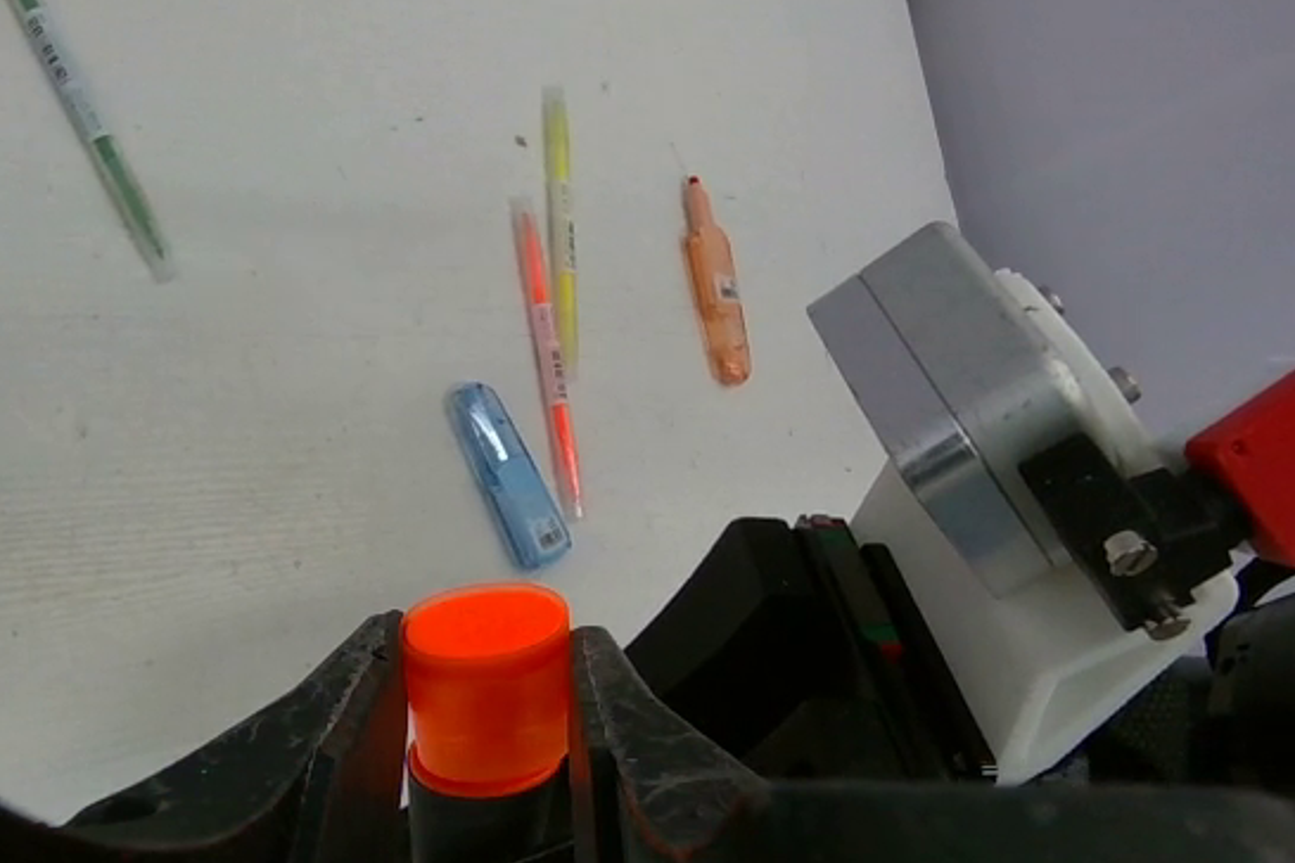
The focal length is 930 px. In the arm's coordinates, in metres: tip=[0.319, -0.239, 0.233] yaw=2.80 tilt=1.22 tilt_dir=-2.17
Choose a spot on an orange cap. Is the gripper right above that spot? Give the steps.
Orange cap: at (485, 648)
Going straight down, the gripper lands at: (489, 644)
Gap right in the picture ≈ -0.008 m
Gap up in the picture ≈ -0.003 m
Picture right, in the arm's axes = (cos(yaw), sin(yaw)) = (cos(2.80), sin(2.80)) = (-0.942, 0.335)
Picture up, in the arm's axes = (-sin(yaw), cos(yaw)) = (-0.335, -0.942)
Move = gap right × picture right + gap up × picture up = -0.008 × (-0.942, 0.335) + (-0.003) × (-0.335, -0.942) = (0.009, 0.000) m
New position = tip + move = (0.319, -0.239) + (0.009, 0.000) = (0.328, -0.239) m
Distance to move = √(0.009² + 0.000²) = 0.009 m
Lined up (within 0.02 m)? 0.009 < 0.02, so yes
